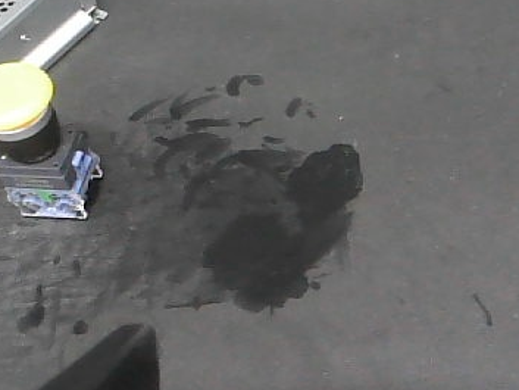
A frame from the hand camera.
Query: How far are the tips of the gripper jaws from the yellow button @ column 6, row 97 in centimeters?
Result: ~25.9cm.
